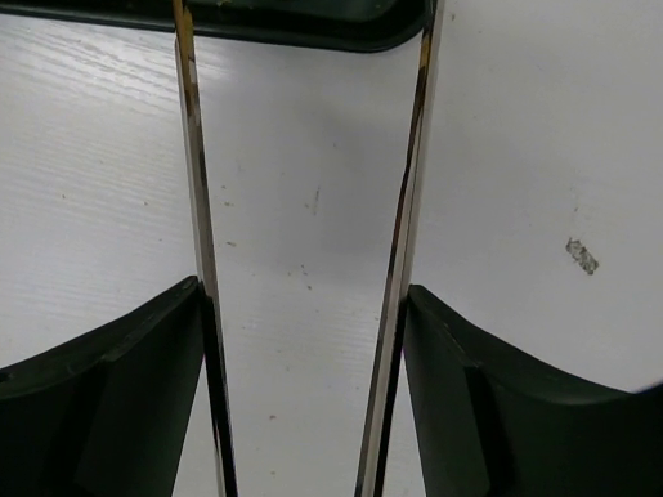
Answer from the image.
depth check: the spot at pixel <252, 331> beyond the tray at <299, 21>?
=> yes
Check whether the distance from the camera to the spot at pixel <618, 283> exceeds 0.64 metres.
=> no
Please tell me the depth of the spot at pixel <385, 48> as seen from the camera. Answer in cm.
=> approx. 24.0 centimetres
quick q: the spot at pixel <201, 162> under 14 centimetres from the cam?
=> no
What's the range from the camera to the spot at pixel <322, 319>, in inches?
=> approx. 12.2 inches
